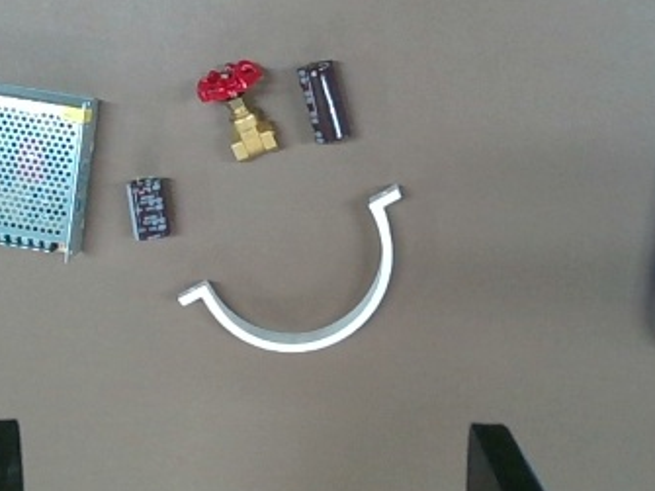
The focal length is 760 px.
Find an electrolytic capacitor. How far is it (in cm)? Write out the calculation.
Position in the image: (325, 100)
Endpoints: (313, 63), (334, 142)
Span in pixels = sqrt((334 - 313)**2 + (142 - 63)**2) = 82 px
True span ~ 6.3 cm
Distance from the camera = focal length * true span / span in pixels = 760 * 6.3 / 82 = 58.4 cm
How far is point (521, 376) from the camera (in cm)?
63.7
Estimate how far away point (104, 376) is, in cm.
65.4
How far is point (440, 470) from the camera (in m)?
0.653
